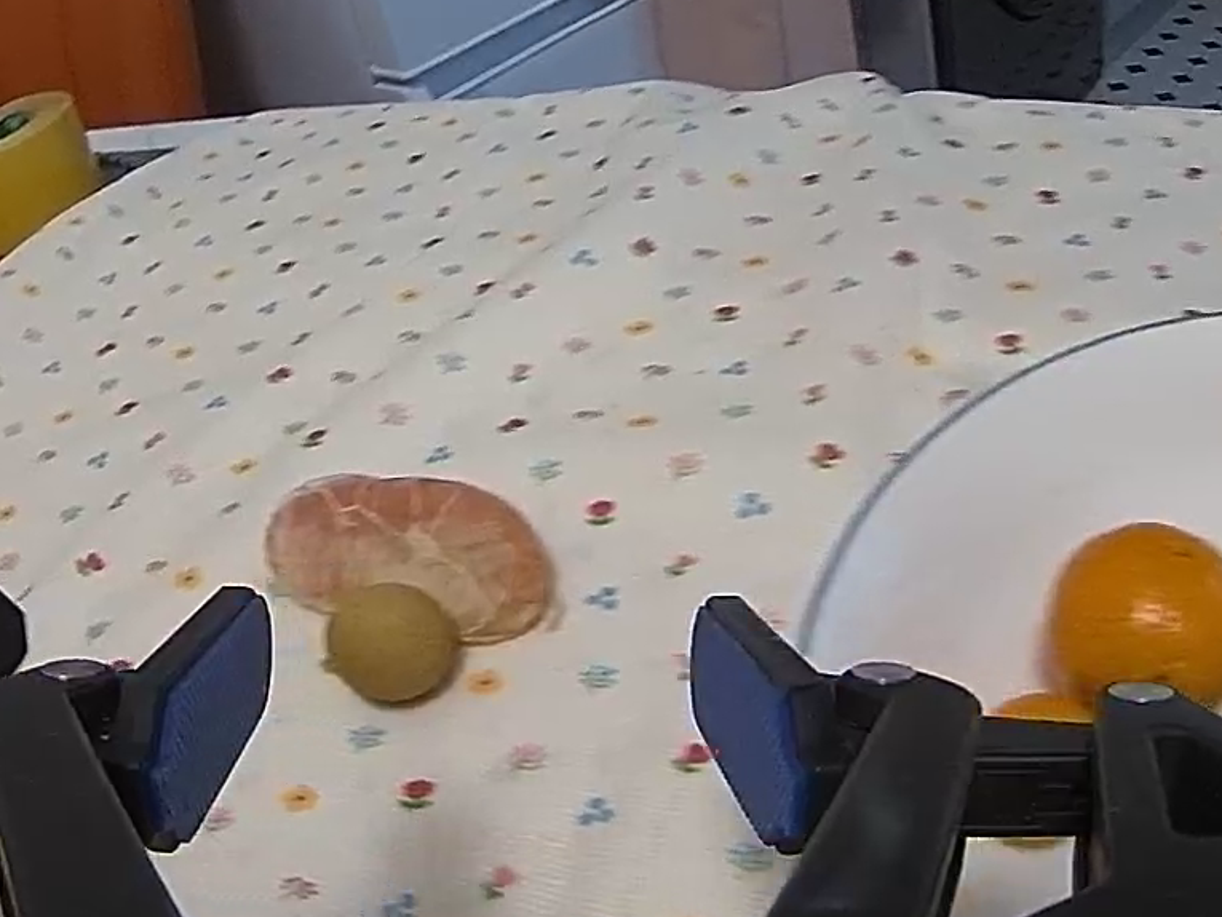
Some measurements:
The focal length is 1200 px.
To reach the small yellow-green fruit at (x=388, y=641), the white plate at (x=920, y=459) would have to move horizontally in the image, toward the left.
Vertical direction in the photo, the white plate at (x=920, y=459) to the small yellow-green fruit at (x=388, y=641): down.
